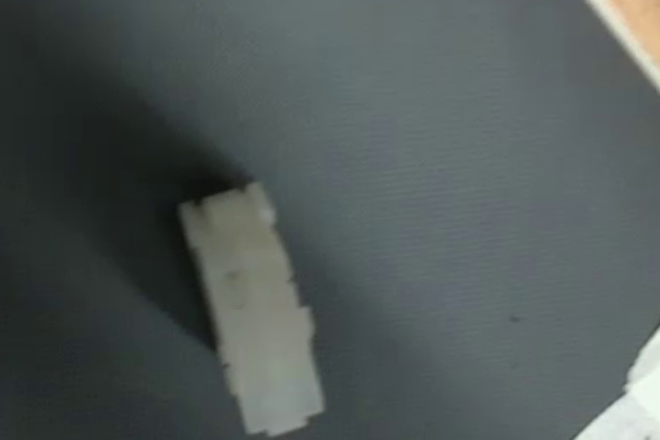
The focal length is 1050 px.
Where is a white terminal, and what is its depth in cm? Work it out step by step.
Pixel: (254, 310)
Endpoints: (212, 324), (299, 299)
Size in pixels = sqrt((299 - 212)^2 + (324 - 299)^2) = 91 px
Real size: about 1.2 cm
Distance from the camera = focal length * real size / size in pixels = 1050 * 1.2 / 91 = 13.8 cm
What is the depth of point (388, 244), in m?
0.163
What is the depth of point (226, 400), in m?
0.167
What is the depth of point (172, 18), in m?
0.150
